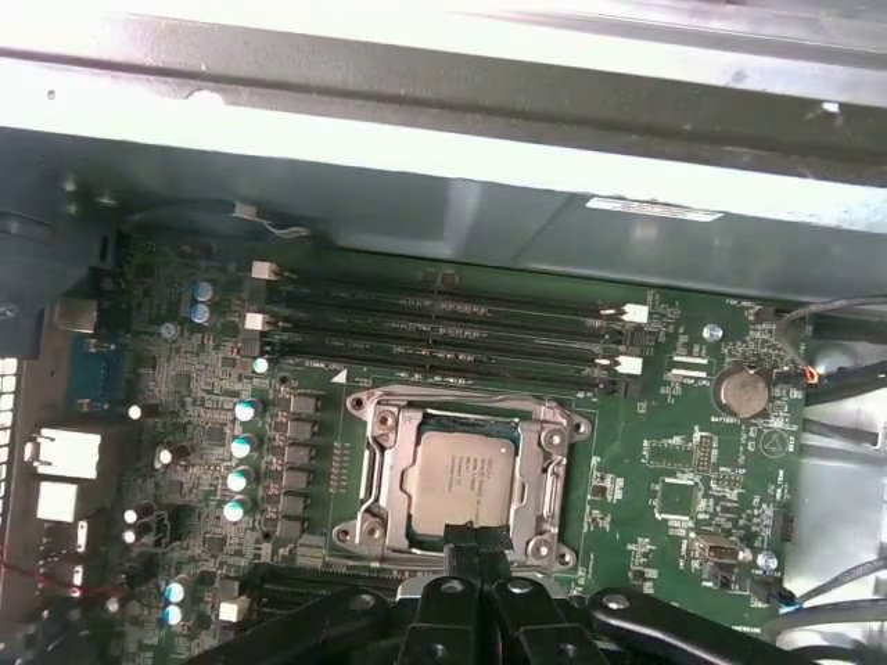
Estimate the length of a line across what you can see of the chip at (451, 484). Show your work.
True span ~ 4.4 cm
Edge pixels: (404, 484), (510, 484)
Span in pixels = 510 - 404 = 106 px
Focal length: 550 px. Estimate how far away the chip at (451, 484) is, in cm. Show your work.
Distance from the camera = focal length * true span / span in pixels = 550 * 4.4 / 106 = 22.8 cm
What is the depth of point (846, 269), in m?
0.173
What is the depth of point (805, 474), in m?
0.253
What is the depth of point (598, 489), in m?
0.236
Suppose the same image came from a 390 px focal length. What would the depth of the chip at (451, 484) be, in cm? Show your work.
Distance from the camera = focal length * true span / span in pixels = 390 * 4.4 / 106 = 16.2 cm
